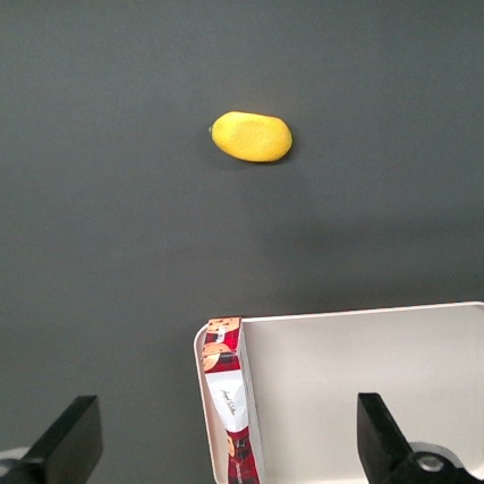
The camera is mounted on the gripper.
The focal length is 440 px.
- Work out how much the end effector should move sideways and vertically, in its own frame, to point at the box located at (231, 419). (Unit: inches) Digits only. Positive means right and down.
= -0.6, 6.8
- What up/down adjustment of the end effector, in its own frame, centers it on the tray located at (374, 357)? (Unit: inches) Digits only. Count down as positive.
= 5.4
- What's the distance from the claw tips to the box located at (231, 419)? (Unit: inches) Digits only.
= 13.1
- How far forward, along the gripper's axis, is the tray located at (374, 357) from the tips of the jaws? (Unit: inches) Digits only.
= 14.5
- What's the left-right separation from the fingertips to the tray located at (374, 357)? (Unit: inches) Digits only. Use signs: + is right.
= 6.3
